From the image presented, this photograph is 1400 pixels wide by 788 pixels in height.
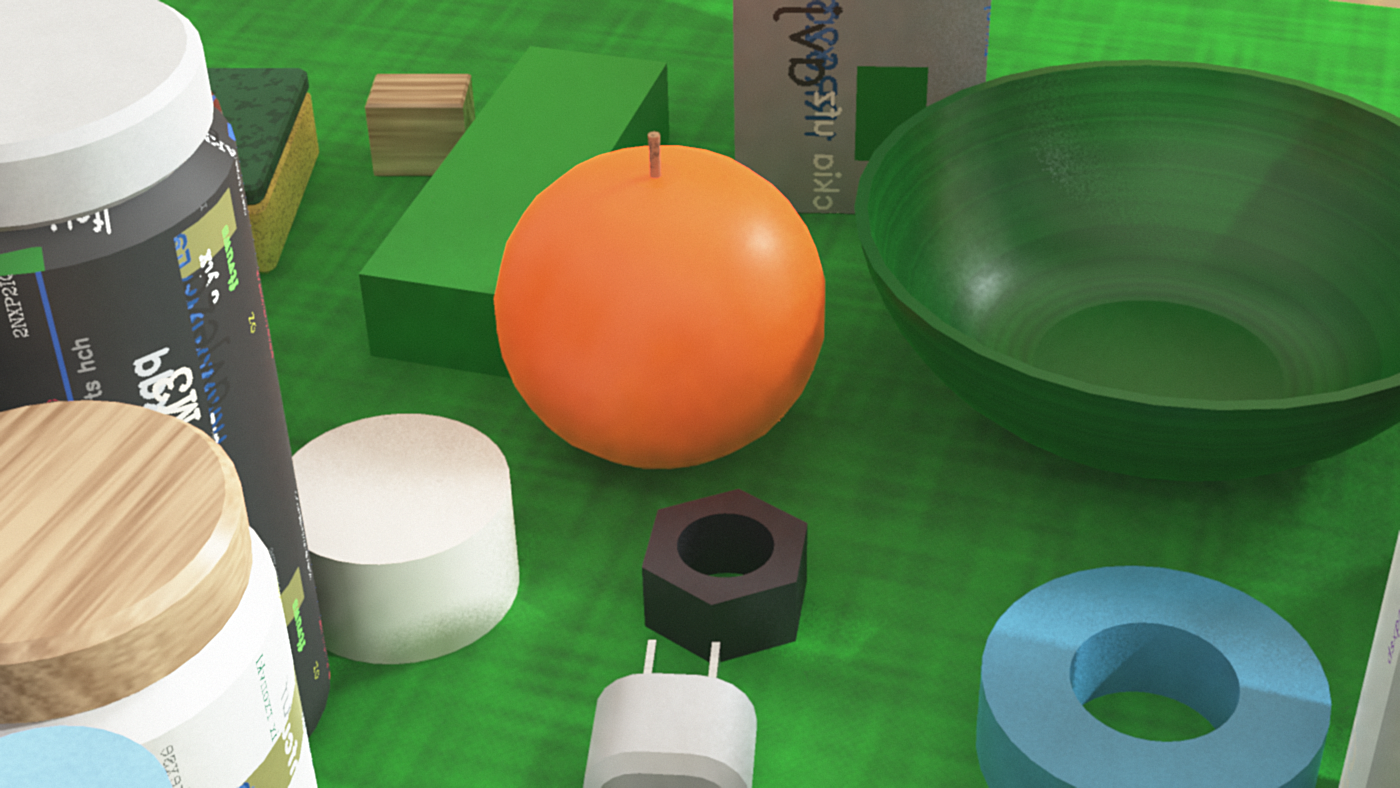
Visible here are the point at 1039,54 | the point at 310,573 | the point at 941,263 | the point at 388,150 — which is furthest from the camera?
the point at 1039,54

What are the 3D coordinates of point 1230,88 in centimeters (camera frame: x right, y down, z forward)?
(13.4, -7.7, 52.9)

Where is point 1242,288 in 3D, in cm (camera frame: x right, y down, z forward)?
(13.7, -2.7, 52.5)

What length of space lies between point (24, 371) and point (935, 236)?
25.0 cm

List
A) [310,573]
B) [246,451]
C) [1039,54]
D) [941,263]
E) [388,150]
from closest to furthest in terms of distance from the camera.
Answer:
1. [246,451]
2. [310,573]
3. [941,263]
4. [388,150]
5. [1039,54]

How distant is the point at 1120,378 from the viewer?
499mm

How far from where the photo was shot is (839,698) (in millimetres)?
422

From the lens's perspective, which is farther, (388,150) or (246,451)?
(388,150)

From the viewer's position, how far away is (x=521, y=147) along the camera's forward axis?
55.2 centimetres

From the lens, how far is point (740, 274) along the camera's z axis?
0.442m

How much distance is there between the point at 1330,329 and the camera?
19.91 inches

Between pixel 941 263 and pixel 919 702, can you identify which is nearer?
pixel 919 702

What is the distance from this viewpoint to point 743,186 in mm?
456

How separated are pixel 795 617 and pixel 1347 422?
0.120 metres

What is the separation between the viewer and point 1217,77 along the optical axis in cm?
52.9

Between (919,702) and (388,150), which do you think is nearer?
(919,702)

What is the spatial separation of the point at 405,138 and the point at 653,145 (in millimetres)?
153

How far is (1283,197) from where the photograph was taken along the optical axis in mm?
526

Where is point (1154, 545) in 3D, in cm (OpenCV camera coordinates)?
(10.0, 3.3, 45.7)

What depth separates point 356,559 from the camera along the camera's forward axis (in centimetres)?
41.7

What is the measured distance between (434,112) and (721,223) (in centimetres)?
15.8

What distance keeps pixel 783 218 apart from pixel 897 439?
0.212 feet

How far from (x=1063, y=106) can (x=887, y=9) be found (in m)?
0.051
